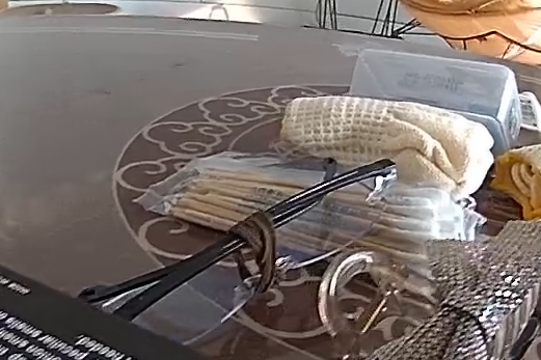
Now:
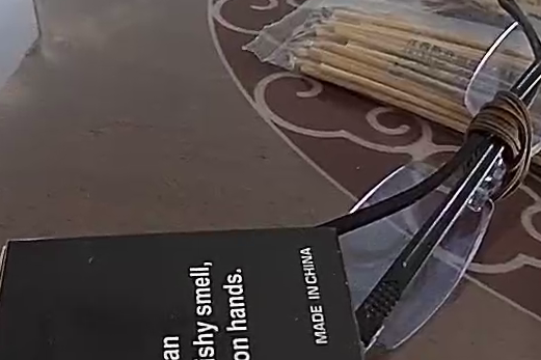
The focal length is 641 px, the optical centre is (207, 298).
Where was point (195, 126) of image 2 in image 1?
[94, 254]
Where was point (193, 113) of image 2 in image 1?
[94, 246]
